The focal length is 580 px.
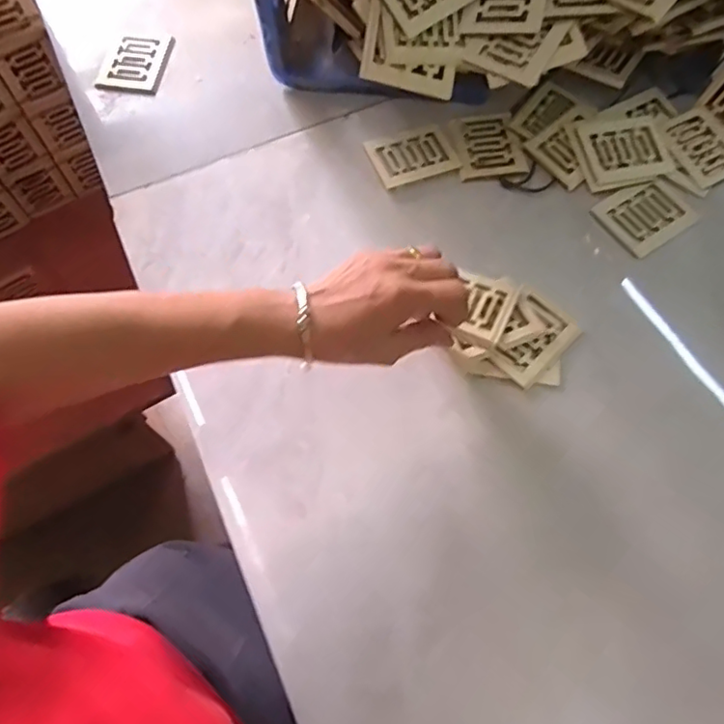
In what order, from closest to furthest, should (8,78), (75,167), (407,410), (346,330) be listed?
1. (346,330)
2. (407,410)
3. (8,78)
4. (75,167)

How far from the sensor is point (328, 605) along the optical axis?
413 mm

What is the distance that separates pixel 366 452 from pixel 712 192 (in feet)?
1.372

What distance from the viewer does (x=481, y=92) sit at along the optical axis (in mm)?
598

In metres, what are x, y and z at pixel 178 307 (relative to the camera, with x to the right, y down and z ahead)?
(-0.108, -0.032, 0.340)

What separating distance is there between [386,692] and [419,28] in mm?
506

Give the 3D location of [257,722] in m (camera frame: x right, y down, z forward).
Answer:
(-0.067, 0.231, 0.370)

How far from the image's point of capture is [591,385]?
0.473m

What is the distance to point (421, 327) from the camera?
15.89 inches

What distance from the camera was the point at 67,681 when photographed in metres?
0.240

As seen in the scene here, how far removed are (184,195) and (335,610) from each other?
398mm

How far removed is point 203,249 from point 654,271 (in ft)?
1.346

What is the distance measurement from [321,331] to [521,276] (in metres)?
0.241

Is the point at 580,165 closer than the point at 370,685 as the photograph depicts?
No

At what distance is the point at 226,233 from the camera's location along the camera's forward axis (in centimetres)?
53.4

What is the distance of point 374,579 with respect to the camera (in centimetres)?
42.0

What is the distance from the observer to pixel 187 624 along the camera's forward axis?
407mm

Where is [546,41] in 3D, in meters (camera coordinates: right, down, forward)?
(0.152, -0.265, 0.476)

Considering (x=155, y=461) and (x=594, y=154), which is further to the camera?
(x=155, y=461)

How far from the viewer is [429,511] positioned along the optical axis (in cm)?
43.6

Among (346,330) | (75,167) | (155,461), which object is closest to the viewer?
(346,330)

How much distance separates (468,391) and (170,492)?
821mm

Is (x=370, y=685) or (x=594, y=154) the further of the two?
(x=594, y=154)
